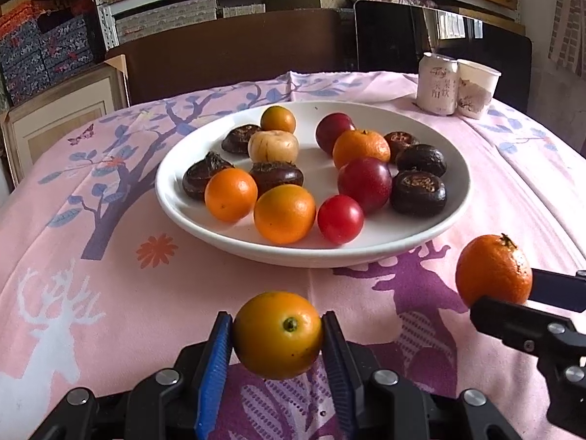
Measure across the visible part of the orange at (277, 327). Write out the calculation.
True span ≈ 3.4 cm
Edges: (277, 291), (277, 379)
Apparent span = 379 − 291 = 88 px
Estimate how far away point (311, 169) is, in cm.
26.1
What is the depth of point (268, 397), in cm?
13.2
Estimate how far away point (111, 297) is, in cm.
18.0
